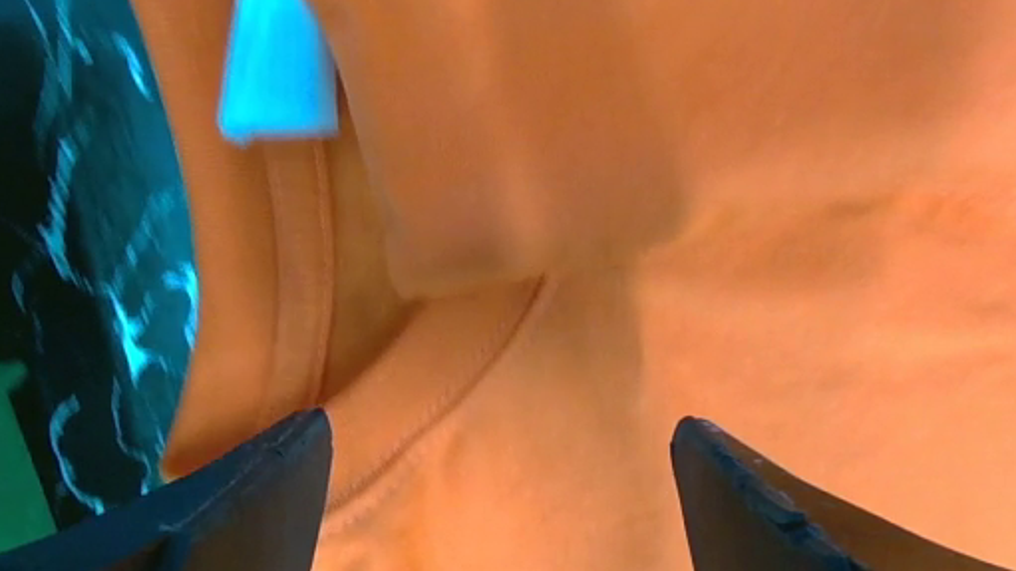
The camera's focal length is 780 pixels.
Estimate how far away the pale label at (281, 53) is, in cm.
13.2
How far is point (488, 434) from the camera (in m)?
0.178
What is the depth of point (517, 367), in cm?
17.2
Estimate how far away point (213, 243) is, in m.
0.157
